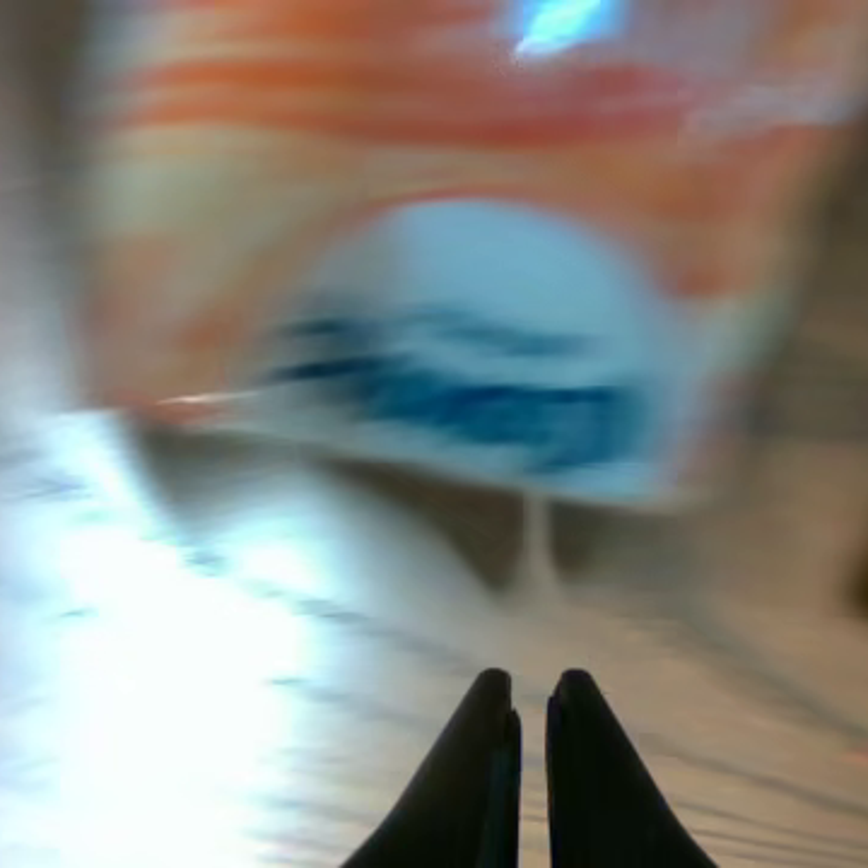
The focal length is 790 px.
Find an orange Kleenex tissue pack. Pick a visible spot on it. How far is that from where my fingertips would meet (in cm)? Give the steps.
Where the fingertips would meet: pixel (522, 711), depth ≈ 9.5 cm
Orange Kleenex tissue pack: pixel (452, 203), depth ≈ 8.3 cm
Forward = object depth - fingertip depth = 8.3 - 9.5 = -1.2 cm
Right of the fingertips ≈ -0.7 cm
Down from the fingertips ≈ -5.8 cm
Total distance = sqrt(forward^2 + right^2 + down^2) = sqrt((-1.2)^2 + (-0.7)^2 + (-5.8)^2) = 6.0 cm
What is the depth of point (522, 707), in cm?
12.0
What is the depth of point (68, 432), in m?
0.086
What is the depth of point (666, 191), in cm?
8.7
